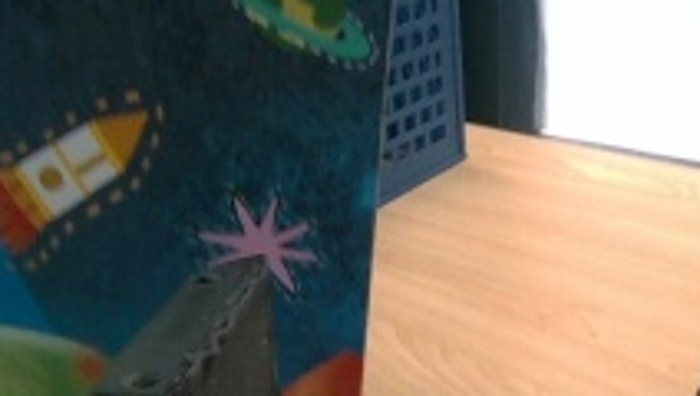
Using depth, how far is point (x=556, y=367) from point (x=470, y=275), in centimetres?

Somewhere around 9.3 cm.

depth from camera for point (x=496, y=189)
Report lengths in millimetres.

I'd say 501 mm.

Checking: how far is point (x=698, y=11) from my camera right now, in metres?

1.718 m, roughly.

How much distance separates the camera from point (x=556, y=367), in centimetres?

Roughly 31.6 cm.

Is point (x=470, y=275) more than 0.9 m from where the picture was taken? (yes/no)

no

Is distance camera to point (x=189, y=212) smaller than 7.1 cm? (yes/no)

no

